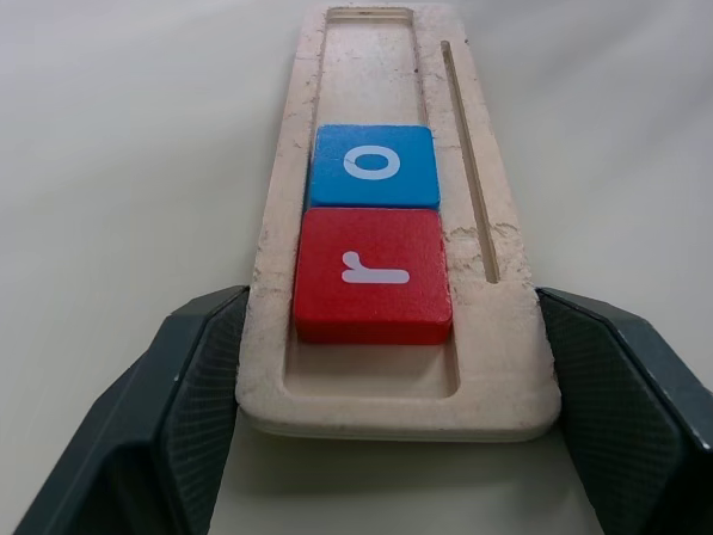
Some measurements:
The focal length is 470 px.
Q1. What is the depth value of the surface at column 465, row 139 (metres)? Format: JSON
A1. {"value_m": 0.133}

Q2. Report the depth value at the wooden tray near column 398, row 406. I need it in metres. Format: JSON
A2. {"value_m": 0.082}

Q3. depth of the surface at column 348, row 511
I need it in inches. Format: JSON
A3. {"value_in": 3.3}

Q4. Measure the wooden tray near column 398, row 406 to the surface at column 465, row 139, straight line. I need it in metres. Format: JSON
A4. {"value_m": 0.082}

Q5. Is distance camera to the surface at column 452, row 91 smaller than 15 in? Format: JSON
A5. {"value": true}

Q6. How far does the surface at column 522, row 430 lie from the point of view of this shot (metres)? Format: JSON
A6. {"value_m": 0.079}

